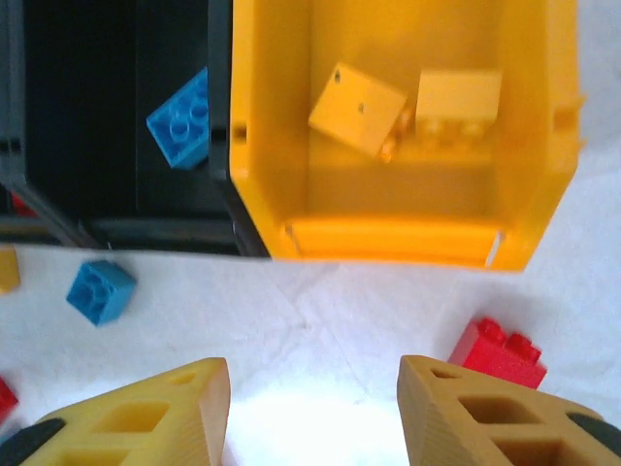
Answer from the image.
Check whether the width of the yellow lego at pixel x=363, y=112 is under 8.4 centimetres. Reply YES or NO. YES
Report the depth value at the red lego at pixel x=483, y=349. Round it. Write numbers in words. eighteen centimetres
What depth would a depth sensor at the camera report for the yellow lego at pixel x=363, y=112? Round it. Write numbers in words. eighteen centimetres
